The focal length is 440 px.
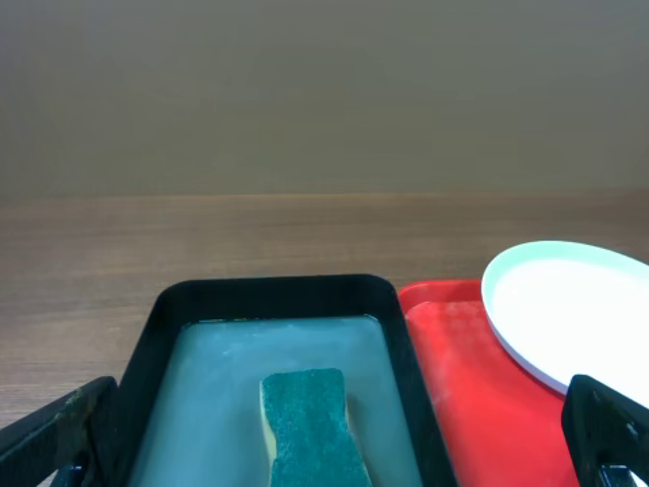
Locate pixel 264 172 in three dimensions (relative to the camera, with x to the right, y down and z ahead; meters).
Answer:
(-0.082, -0.098, 0.611)

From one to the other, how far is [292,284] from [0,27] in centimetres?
47.2

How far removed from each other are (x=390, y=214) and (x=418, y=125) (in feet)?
0.432

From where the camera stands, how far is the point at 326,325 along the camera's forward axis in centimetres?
36.7

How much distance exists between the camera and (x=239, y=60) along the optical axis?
540 millimetres

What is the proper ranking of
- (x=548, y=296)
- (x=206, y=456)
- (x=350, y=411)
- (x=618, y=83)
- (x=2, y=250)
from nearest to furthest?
(x=206, y=456) → (x=350, y=411) → (x=548, y=296) → (x=2, y=250) → (x=618, y=83)

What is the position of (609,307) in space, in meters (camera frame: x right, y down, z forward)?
(0.250, 0.056, 0.371)

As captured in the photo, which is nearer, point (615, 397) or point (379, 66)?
point (615, 397)

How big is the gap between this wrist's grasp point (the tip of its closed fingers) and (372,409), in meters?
0.213

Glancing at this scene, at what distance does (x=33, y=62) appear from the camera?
21.14 inches

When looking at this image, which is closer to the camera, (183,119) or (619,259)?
(619,259)

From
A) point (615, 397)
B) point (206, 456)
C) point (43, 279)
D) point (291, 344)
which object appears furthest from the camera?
point (43, 279)

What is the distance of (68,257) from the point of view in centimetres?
47.4

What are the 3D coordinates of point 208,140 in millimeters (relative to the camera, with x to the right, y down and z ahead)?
(-152, -137, 588)

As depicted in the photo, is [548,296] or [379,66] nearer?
[548,296]

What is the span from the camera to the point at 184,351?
1.124 feet

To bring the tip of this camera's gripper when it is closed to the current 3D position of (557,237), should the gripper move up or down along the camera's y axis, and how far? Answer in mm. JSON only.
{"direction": "up", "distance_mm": 41}

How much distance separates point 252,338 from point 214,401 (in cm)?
6.3

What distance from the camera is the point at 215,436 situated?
278 mm

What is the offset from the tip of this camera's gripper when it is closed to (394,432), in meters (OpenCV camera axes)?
(0.041, 0.086, 0.181)

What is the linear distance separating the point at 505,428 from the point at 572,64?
490 mm

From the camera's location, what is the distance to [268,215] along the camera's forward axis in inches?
21.97

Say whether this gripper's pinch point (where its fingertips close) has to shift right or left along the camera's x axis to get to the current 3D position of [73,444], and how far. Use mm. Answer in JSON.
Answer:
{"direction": "left", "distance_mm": 49}

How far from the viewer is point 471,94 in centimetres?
56.7

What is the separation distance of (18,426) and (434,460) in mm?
214

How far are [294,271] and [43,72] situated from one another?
0.398m

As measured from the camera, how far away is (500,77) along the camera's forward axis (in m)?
0.557
